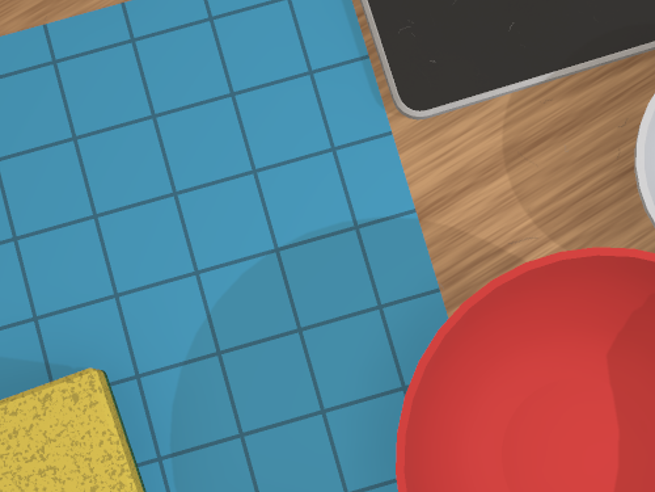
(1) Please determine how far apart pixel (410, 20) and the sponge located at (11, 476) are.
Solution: 23.7 centimetres
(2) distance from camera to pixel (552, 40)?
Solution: 48.1 centimetres
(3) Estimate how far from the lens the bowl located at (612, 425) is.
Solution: 46.4 centimetres
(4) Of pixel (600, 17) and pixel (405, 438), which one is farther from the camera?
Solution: pixel (600, 17)
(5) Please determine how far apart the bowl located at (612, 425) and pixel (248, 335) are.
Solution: 14.7 centimetres
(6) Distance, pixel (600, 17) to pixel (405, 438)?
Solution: 19.3 centimetres
